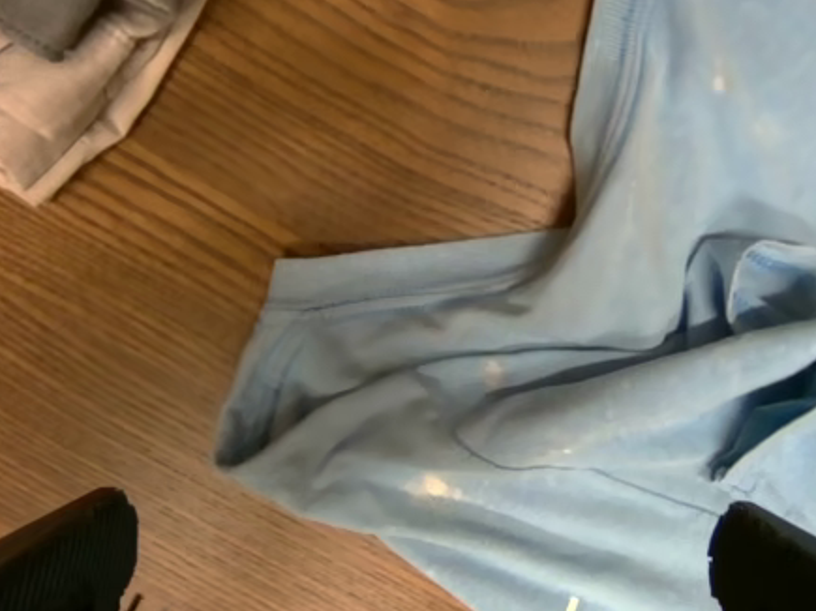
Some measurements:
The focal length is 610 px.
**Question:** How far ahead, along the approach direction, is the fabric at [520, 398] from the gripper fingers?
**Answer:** 113 millimeters

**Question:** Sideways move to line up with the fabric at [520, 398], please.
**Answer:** 34 millimeters to the right

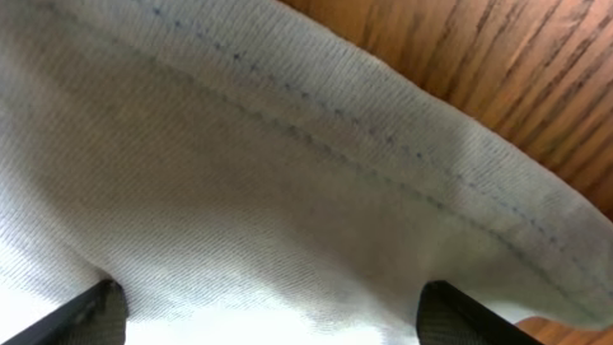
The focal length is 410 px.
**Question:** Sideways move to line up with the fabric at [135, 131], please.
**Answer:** 21 millimeters to the left

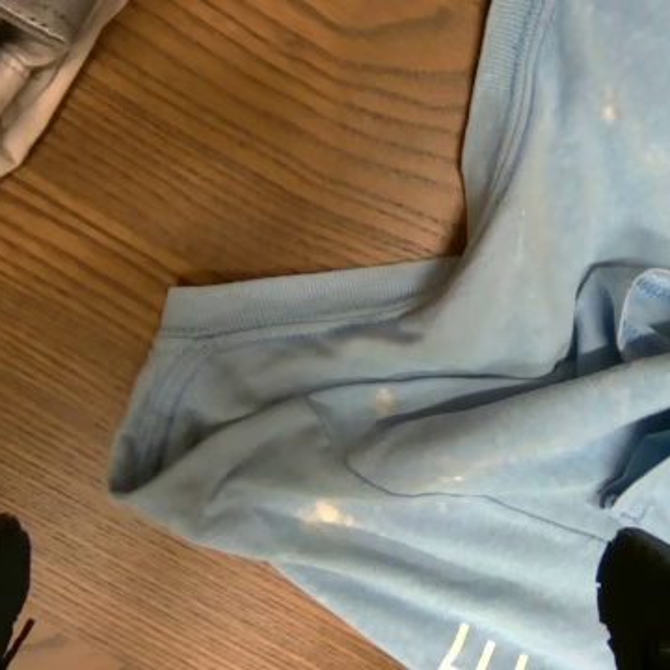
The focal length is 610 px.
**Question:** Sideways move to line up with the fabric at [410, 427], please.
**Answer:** 34 millimeters to the right

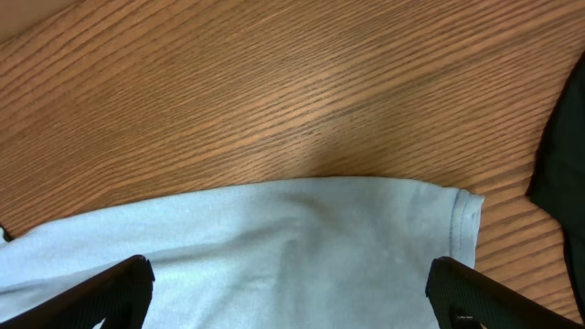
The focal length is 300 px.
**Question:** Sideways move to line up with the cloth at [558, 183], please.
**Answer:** 175 millimeters to the right

